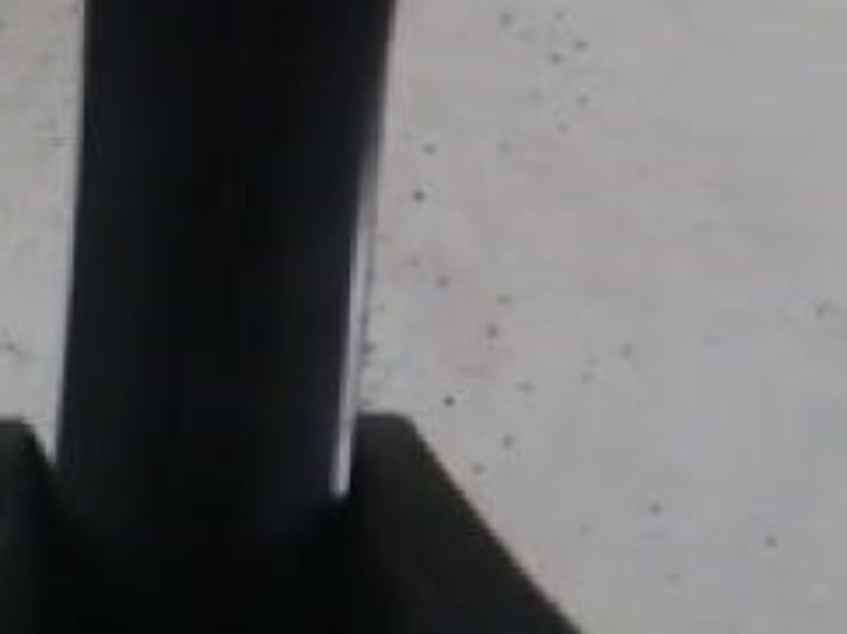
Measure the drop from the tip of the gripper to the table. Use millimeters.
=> To bring its tips level with the table, the hand must descend 49 mm.
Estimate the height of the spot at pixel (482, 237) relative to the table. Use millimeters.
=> The spot at pixel (482, 237) is 0 mm above the table.
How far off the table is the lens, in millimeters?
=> The lens's height over the table is 167 mm.
